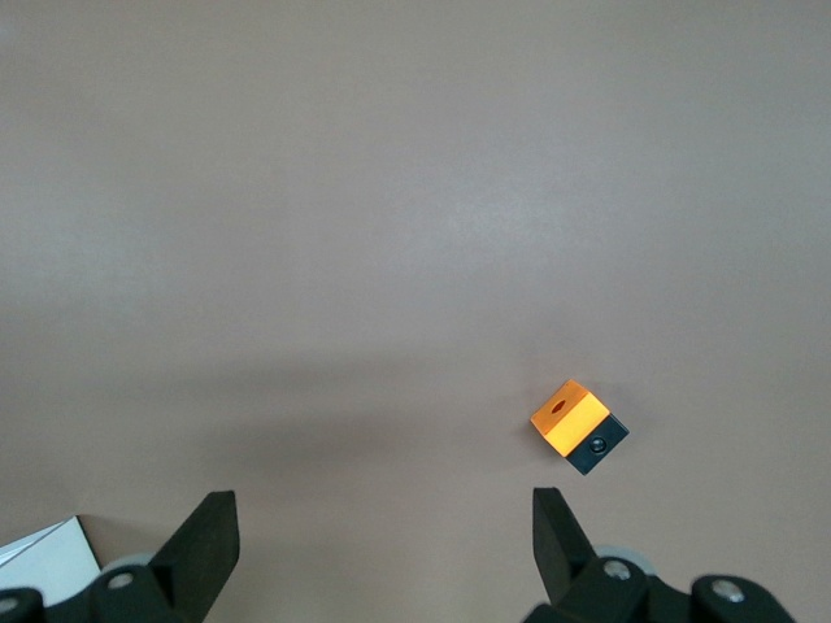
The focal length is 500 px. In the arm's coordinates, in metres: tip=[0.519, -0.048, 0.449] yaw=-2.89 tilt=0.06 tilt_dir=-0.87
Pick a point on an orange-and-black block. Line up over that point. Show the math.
Orange-and-black block: at (575, 422)
Where the gripper would land: (416, 339)
Offset right in the image: about 0.175 m
Offset up in the image: about -0.087 m
Image right, in the arm's axes = (cos(yaw), sin(yaw)) = (cos(-2.89), sin(-2.89)) = (-0.969, -0.249)
Image up, in the arm's axes = (-sin(yaw), cos(yaw)) = (0.249, -0.969)
Move = offset right * image right + offset up * image up = 0.175 * (-0.969, -0.249) + (-0.087) * (0.249, -0.969) = (-0.191, 0.041) m
Target = tip + move = (0.519, -0.048) + (-0.191, 0.041) = (0.328, -0.007) m
Distance to move = sqrt((-0.191)^2 + 0.041^2) = 0.195 m
Lined up already (within 0.02 m)? 0.195 >= 0.02, so no
